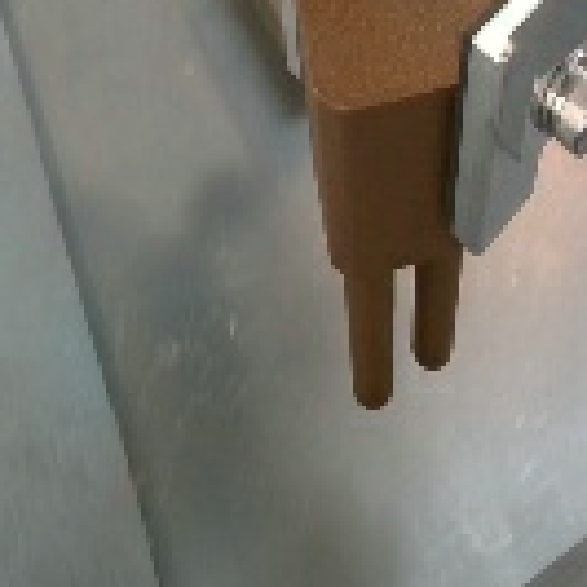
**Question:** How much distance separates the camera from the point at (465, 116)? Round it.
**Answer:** 0.11 meters

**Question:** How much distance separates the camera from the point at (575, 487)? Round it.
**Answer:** 0.26 meters

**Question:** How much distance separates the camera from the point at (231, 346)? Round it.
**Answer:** 0.30 meters

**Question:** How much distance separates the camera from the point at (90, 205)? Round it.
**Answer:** 0.34 meters

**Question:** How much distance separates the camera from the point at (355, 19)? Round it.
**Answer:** 0.12 meters

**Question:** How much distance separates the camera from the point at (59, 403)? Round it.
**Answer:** 0.27 meters

